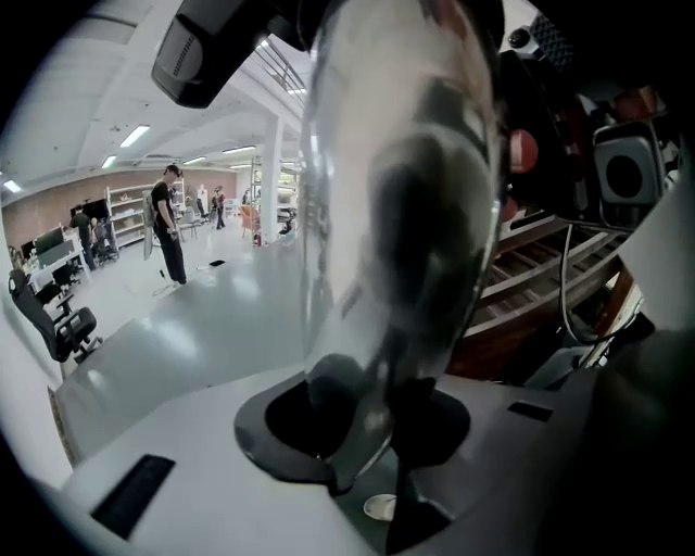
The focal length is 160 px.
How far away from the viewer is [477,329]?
68.0 centimetres

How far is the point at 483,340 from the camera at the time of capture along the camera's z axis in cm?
67.2

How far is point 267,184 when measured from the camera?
8.317 ft
